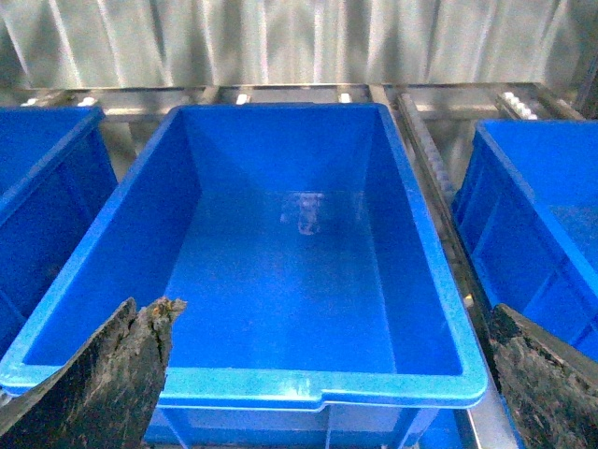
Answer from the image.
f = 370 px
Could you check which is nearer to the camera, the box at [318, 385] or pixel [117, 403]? Should be pixel [117, 403].
